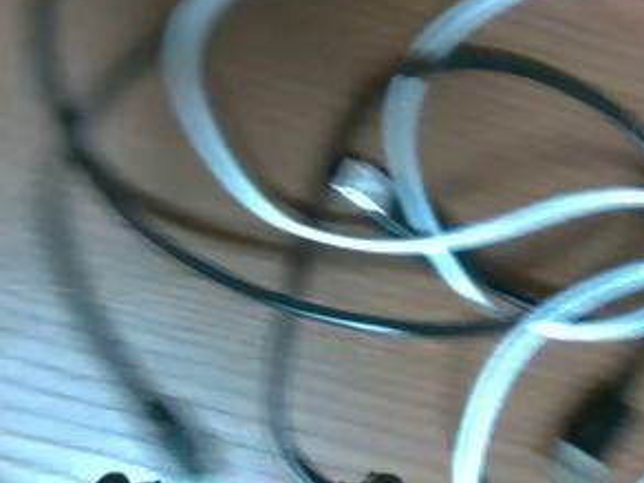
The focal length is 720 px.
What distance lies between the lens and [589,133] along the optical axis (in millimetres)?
231

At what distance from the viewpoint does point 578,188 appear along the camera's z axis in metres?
0.232

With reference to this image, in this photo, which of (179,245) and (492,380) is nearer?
(179,245)

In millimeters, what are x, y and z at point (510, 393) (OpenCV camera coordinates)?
(59, 49, 234)

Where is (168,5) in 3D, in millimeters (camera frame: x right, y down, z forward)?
(-43, -66, 198)

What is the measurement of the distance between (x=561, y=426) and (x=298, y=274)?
0.102m

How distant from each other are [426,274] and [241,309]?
5.8cm

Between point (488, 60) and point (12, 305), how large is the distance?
0.157m

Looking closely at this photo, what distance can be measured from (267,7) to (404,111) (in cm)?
5.0

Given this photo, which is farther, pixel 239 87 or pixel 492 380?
pixel 492 380

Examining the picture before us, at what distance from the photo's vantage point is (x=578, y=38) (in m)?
0.228

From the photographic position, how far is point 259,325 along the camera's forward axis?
0.212 m

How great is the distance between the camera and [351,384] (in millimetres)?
221

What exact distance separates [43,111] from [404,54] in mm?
105

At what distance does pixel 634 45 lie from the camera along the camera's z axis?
232 mm

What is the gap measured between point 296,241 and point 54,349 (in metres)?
0.077

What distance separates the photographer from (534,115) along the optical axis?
226 millimetres

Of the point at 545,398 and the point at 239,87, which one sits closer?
the point at 239,87

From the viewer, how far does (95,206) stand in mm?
198

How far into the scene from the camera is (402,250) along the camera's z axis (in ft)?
0.723

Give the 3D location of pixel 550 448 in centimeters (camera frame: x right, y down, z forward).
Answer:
(7.4, 6.8, 23.9)
